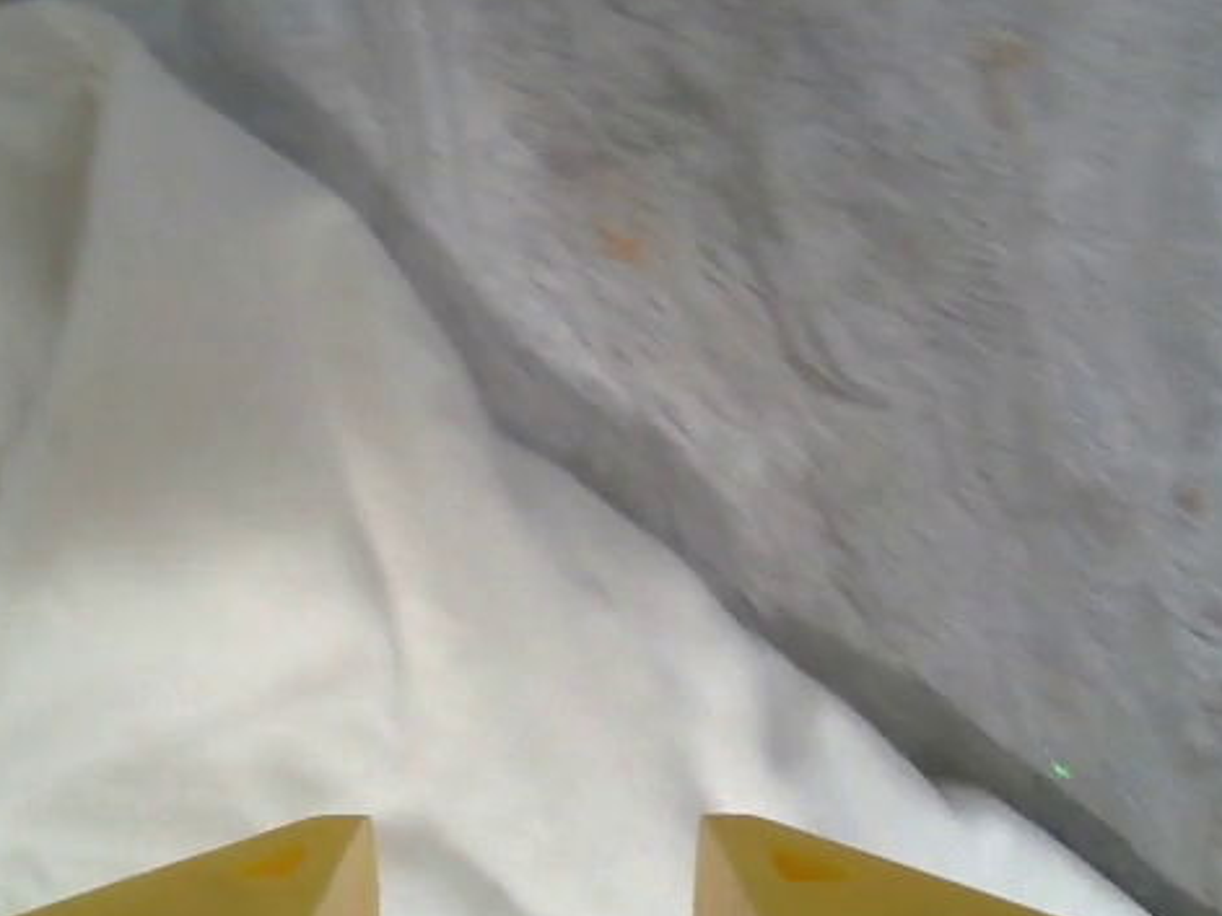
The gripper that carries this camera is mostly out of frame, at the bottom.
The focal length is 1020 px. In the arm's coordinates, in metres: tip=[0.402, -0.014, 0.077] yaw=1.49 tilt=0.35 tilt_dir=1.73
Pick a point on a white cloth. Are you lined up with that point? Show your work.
White cloth: at (120, 546)
Going straight down, the gripper lands at: (407, 620)
Offset right in the picture: about -0.035 m
Offset up in the picture: about 0.016 m
Picture right, in the arm's axes = (cos(yaw), sin(yaw)) = (cos(1.49), sin(1.49)) = (0.081, 0.997)
Picture up, in the arm's axes = (-sin(yaw), cos(yaw)) = (-0.997, 0.081)
Move = offset right * picture right + offset up * picture up = -0.035 * (0.081, 0.997) + 0.016 * (-0.997, 0.081) = (-0.019, -0.034) m
Target = tip + move = (0.402, -0.014) + (-0.019, -0.034) = (0.383, -0.048) m
Distance to move = sqrt((-0.019)^2 + (-0.034)^2) = 0.039 m
Lined up (within 0.02 m)? 0.039 >= 0.02, so no
